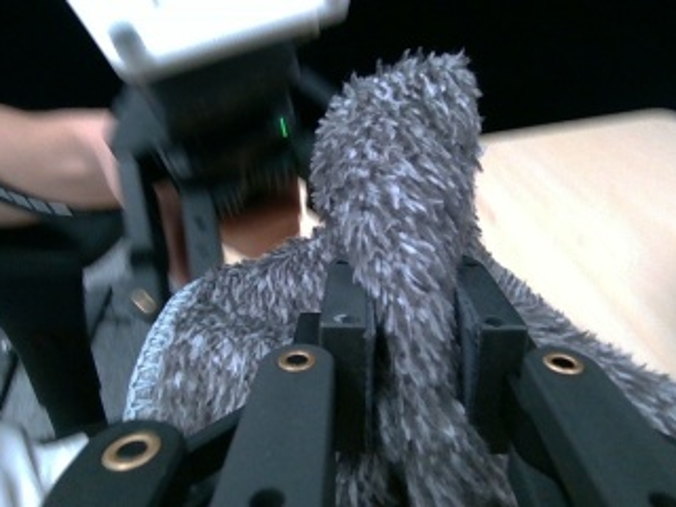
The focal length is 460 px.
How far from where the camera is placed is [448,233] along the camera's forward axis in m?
0.087

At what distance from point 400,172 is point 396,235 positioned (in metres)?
0.013

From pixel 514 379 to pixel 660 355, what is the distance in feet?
0.941

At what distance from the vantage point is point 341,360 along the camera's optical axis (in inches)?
2.84

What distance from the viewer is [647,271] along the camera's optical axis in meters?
0.352

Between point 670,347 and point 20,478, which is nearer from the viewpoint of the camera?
point 670,347

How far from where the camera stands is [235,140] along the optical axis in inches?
6.62

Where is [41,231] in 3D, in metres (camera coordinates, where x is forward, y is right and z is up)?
(0.386, -0.244, 0.018)

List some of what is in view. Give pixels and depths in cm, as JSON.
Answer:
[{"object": "cloth", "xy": [396, 178], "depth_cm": 8.6}]

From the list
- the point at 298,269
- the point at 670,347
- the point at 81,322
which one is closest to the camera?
the point at 298,269

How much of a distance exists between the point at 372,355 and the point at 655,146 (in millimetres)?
582

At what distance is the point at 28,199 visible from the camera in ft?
1.120

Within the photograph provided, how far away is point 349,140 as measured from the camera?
3.61 inches

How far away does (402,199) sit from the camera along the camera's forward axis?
8.4 centimetres

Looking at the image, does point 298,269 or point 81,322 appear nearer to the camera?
point 298,269

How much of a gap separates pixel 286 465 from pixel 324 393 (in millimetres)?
12

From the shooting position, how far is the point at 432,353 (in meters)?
0.077

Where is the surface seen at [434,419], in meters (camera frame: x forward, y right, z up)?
(0.075, 0.016, -0.027)
